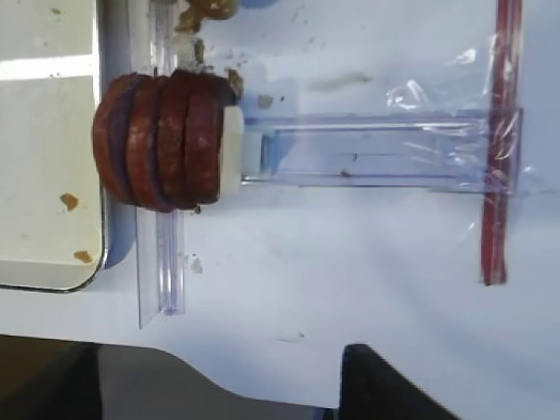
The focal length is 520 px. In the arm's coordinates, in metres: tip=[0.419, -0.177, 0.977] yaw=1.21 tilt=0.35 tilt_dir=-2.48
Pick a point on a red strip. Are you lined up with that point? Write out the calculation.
Red strip: pixel (503, 159)
Where the gripper would land: (310, 243)
Offset right in the picture: about 0.087 m
Offset up in the picture: about 0.045 m
Picture right, in the arm's axes = (cos(yaw), sin(yaw)) = (cos(1.21), sin(1.21)) = (0.353, 0.936)
Picture up, in the arm's axes = (-sin(yaw), cos(yaw)) = (-0.936, 0.353)
Move = offset right * picture right + offset up * picture up = 0.087 * (0.353, 0.936) + 0.045 * (-0.936, 0.353) = (-0.011, 0.097) m
Goal = tip + move = (0.419, -0.177) + (-0.011, 0.097) = (0.408, -0.080) m
Distance to move = sqrt((-0.011)^2 + 0.097^2) = 0.098 m
Lined up (within 0.02 m)? 0.098 >= 0.02, so no
